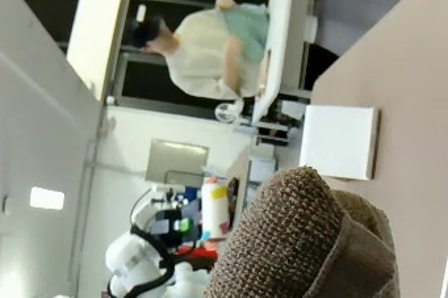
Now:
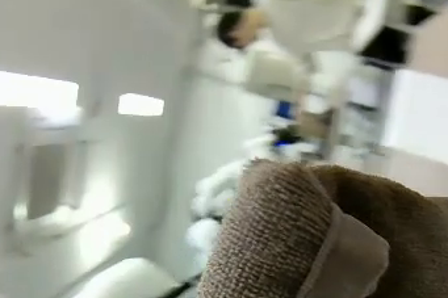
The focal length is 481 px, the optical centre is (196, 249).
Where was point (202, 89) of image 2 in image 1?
[105, 180]
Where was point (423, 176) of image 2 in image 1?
hidden
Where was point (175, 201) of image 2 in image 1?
[83, 293]
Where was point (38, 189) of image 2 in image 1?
out of view
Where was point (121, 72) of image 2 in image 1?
[27, 165]
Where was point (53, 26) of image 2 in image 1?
out of view
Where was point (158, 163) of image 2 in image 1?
[65, 257]
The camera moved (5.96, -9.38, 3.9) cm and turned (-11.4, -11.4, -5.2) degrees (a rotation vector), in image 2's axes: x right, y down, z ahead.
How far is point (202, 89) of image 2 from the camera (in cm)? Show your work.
In image 1: (105, 180)
Lens distortion: too large to triangulate
Depth by eye: about 513.0 cm
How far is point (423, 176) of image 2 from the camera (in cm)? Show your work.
In image 1: hidden, so can't triangulate
Depth by eye: about 69.7 cm
